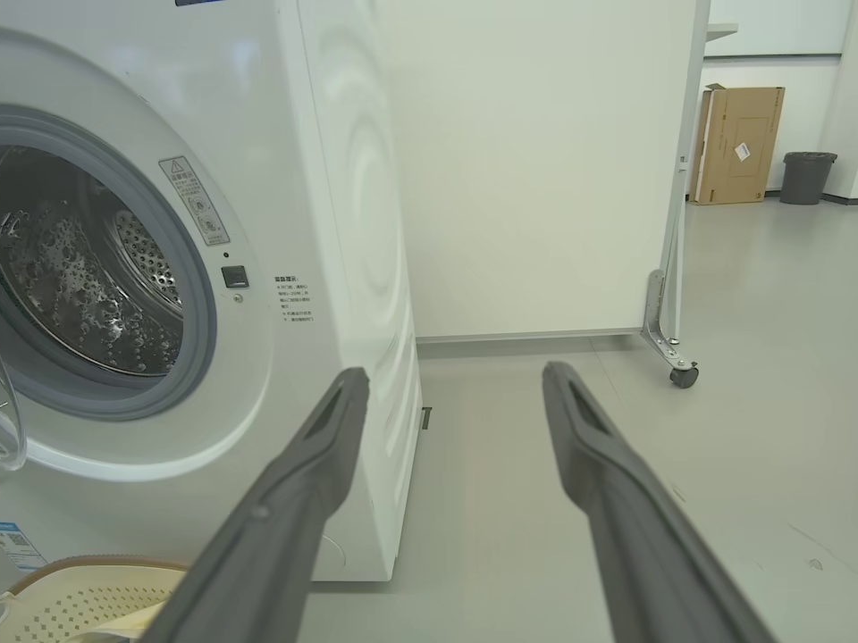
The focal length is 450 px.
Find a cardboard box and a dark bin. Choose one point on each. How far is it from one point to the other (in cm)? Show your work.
Cardboard box: at (736, 142), depth ≈ 248.7 cm
Dark bin: at (806, 177), depth ≈ 258.9 cm
Gap in the image plane ≈ 52.4 cm
Depth gap = 258.9 - 248.7 = 10.2 cm
Straight-line distance = √(gap in the image plane² + depth gap²) = √(52.4² + 10.2²) = 53.4 cm
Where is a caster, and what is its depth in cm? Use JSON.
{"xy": [683, 374], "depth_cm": 97.5}
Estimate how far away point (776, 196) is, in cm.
275.5
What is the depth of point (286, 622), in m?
0.07
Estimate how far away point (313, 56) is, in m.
0.36
